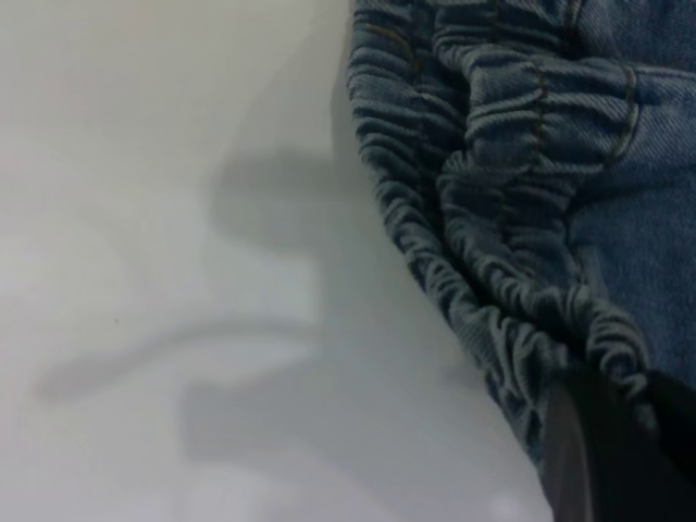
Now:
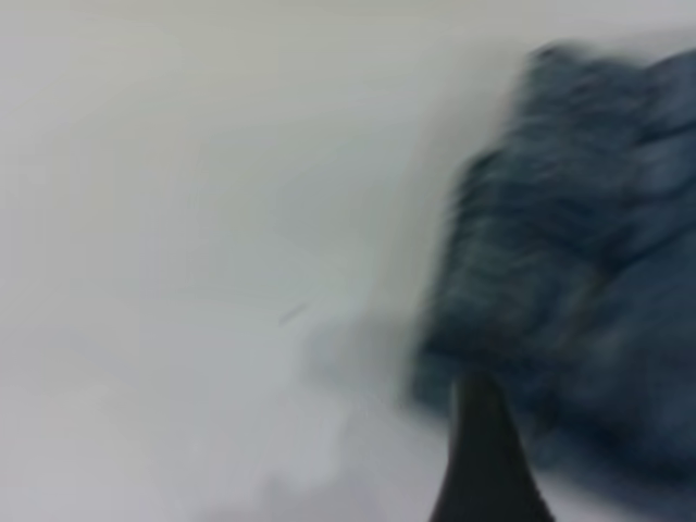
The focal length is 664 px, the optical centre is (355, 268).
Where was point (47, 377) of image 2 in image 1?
out of view
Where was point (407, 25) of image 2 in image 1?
out of view
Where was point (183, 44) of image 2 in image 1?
out of view
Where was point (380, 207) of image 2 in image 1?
out of view
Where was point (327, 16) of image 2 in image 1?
out of view
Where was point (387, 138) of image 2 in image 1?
out of view
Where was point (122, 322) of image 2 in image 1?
out of view
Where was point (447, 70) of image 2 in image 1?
out of view
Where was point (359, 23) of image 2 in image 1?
out of view
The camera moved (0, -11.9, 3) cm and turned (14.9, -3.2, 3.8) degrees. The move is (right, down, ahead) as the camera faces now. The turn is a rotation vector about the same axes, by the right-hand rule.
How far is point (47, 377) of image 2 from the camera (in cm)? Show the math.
In image 1: out of view, so can't triangulate
Depth ~ 31.0 cm
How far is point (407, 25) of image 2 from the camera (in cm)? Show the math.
In image 1: out of view, so can't triangulate
Depth ~ 38.4 cm
